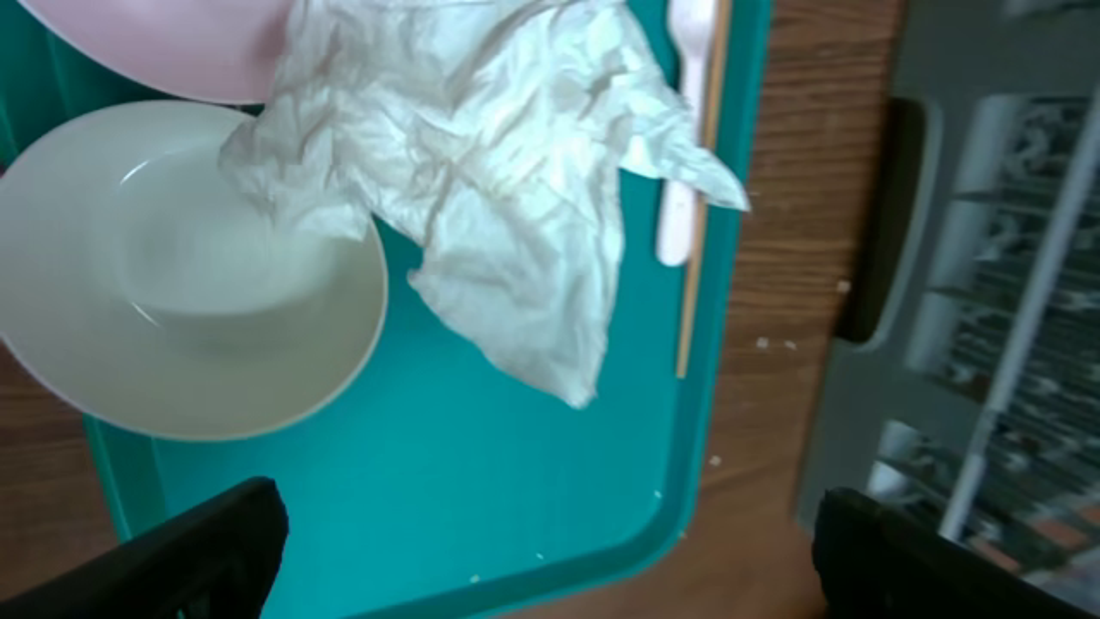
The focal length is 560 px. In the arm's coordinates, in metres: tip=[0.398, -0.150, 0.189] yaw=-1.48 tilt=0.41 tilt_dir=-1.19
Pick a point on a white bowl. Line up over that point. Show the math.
White bowl: pixel (193, 320)
Going straight down, the gripper lands at: (397, 259)
Offset right in the picture ≈ -0.084 m
Offset up in the picture ≈ -0.018 m
Picture right, in the arm's axes = (cos(yaw), sin(yaw)) = (cos(-1.48), sin(-1.48)) = (0.091, -0.996)
Picture up, in the arm's axes = (-sin(yaw), cos(yaw)) = (0.996, 0.091)
Move = offset right × picture right + offset up × picture up = -0.084 × (0.091, -0.996) + (-0.018) × (0.996, 0.091) = (-0.026, 0.082) m
Target = tip + move = (0.398, -0.150) + (-0.026, 0.082) = (0.372, -0.068) m
Length of the move = √((-0.026)² + 0.082²) = 0.086 m
Lined up before moving (within 0.02 m)? 0.086 ≥ 0.02, so no
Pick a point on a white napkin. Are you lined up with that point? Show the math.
White napkin: pixel (459, 114)
Going straight down, the gripper lands at: (397, 259)
Offset right in the picture ≈ 0.012 m
Offset up in the picture ≈ 0.063 m
Picture right, in the arm's axes = (cos(yaw), sin(yaw)) = (cos(-1.48), sin(-1.48)) = (0.091, -0.996)
Picture up, in the arm's axes = (-sin(yaw), cos(yaw)) = (0.996, 0.091)
Move = offset right × picture right + offset up × picture up = 0.012 × (0.091, -0.996) + 0.063 × (0.996, 0.091) = (0.064, -0.006) m
Target = tip + move = (0.398, -0.150) + (0.064, -0.006) = (0.462, -0.156) m
Length of the move = √(0.064² + (-0.006)²) = 0.064 m
Lined up (within 0.02 m)? 0.064 ≥ 0.02, so no
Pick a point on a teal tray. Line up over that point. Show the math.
Teal tray: pixel (452, 480)
Going straight down, the gripper lands at: (397, 259)
Offset right in the picture ≈ 0.021 m
Offset up in the picture ≈ -0.127 m
Picture right, in the arm's axes = (cos(yaw), sin(yaw)) = (cos(-1.48), sin(-1.48)) = (0.091, -0.996)
Picture up, in the arm's axes = (-sin(yaw), cos(yaw)) = (0.996, 0.091)
Move = offset right × picture right + offset up × picture up = 0.021 × (0.091, -0.996) + (-0.127) × (0.996, 0.091) = (-0.125, -0.032) m
Target = tip + move = (0.398, -0.150) + (-0.125, -0.032) = (0.273, -0.182) m
Length of the move = √((-0.125)² + (-0.032)²) = 0.129 m
Lined up before moving (within 0.02 m)? 0.129 ≥ 0.02, so no
